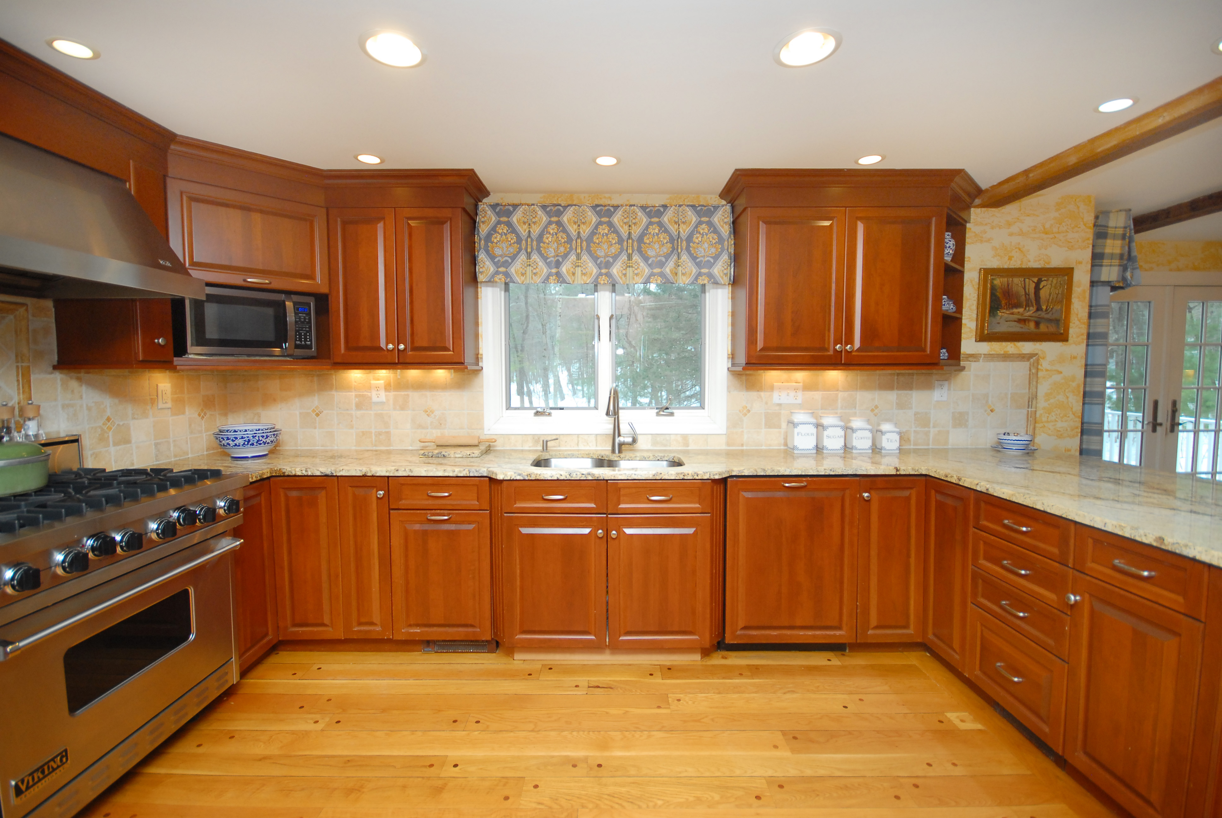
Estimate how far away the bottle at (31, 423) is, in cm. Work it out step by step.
Opposite edges: (29, 399), (36, 442)
True size ≈ 15.9 cm
Apparent size = √((36 − 29)² + (442 − 399)²) = 44 px
Focal length ≈ 510 px
Distance from the camera = focal length × true size / apparent size = 510 × 15.9 / 44 = 184.3 cm
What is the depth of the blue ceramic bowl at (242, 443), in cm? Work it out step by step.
Opposite edges: (213, 435), (281, 432)
True size ≈ 34.8 cm
Apparent size = √((281 − 213)² + (435 − 432)²) = 68 px
Distance from the camera = focal length × true size / apparent size = 510 × 34.8 / 68 = 261.0 cm
